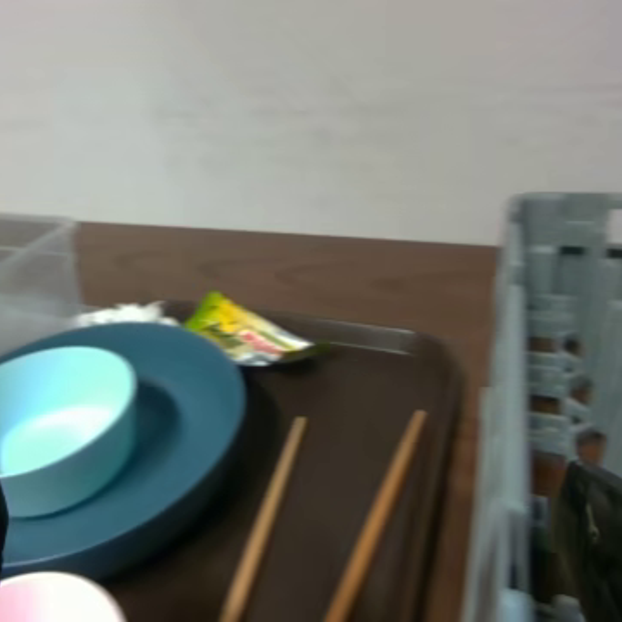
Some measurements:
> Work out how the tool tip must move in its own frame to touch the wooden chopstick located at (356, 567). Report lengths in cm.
right 4.1; down 15.5; forward 12.2
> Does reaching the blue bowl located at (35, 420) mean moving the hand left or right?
left
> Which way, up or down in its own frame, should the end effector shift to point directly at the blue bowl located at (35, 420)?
down
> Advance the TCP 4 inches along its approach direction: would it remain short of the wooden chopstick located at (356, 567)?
Yes.
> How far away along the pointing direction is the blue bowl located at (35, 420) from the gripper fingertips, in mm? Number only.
239
